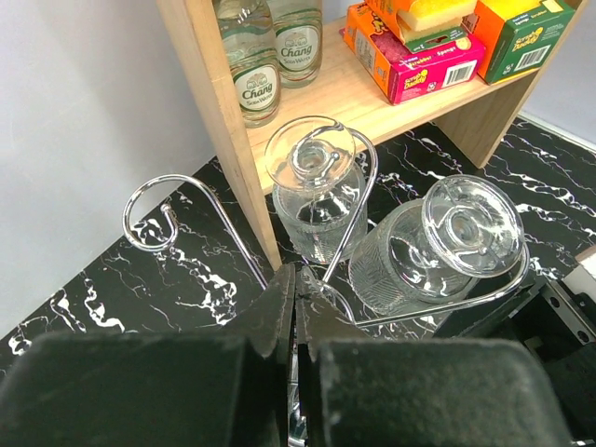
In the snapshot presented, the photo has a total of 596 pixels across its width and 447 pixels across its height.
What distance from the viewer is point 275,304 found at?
96mm

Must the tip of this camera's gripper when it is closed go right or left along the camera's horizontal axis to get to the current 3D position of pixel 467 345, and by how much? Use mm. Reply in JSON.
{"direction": "right", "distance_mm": 18}

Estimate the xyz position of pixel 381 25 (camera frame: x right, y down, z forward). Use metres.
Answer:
(0.092, -0.227, 0.406)

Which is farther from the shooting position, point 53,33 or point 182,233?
point 182,233

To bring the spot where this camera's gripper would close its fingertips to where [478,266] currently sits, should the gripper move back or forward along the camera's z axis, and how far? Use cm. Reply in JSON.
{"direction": "forward", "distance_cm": 4.9}

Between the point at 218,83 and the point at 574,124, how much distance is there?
692mm

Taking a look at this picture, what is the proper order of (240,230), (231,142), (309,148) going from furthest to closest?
(240,230)
(231,142)
(309,148)

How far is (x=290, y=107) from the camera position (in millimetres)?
414

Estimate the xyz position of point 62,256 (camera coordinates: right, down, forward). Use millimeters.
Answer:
(-346, 43, 526)

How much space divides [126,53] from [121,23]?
1.30 inches

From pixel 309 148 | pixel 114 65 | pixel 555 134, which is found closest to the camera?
pixel 309 148

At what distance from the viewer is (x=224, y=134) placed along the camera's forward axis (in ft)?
1.023

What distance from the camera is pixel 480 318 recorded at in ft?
0.697

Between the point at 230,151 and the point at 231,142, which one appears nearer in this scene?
the point at 231,142

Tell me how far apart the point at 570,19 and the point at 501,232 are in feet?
1.055

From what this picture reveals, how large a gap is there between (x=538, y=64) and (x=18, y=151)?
59.5 cm

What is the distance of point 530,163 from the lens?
61.5cm

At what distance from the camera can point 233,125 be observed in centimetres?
27.9

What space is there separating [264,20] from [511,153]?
51.0 centimetres

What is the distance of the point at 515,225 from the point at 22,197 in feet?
1.660

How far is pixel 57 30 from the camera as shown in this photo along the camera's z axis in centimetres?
35.7

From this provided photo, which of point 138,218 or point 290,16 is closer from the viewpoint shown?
point 290,16

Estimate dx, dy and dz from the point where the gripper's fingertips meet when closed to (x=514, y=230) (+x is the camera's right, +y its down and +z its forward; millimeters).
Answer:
(119, -17, 47)

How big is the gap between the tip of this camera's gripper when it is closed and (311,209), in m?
0.106

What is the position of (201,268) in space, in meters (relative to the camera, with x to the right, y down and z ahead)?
(-0.151, 0.065, 0.561)

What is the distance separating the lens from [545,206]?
575 mm

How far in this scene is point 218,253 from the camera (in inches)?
22.50
